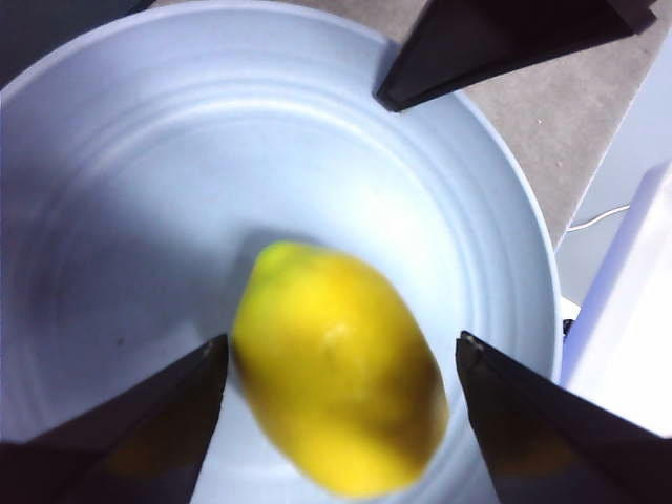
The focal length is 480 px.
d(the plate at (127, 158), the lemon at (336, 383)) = 5.2 inches
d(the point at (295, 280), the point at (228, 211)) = 3.3 inches
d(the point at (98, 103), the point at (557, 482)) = 7.4 inches
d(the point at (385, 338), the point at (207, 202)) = 4.5 inches
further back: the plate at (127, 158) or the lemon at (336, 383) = the plate
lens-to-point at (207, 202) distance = 8.1 inches
